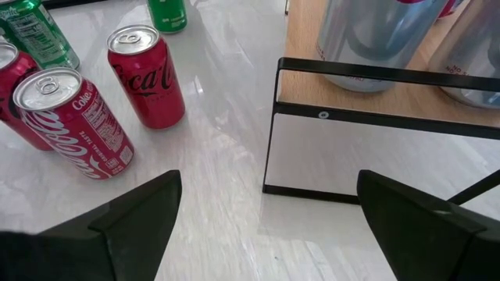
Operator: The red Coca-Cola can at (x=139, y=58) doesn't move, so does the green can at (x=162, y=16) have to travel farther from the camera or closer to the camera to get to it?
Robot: Closer.
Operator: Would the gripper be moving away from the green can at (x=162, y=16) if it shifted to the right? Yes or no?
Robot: Yes.
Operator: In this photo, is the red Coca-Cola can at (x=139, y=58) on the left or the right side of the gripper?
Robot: Left.
